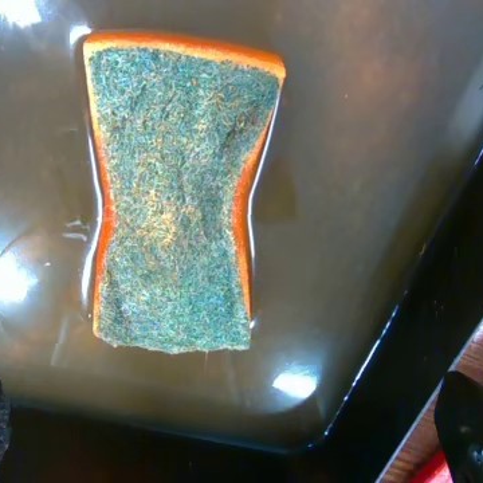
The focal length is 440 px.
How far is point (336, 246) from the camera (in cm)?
16.2
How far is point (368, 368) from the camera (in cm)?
18.0
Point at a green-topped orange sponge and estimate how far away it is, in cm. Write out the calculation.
Pixel: (173, 188)
Opposite edges: (174, 353), (185, 38)
Apparent size = √((185 - 174)² + (353 - 38)²) = 315 px
True size ≈ 9.3 cm
Distance = focal length · true size / apparent size = 440 · 9.3 / 315 = 13.0 cm
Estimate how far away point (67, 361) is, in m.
0.17
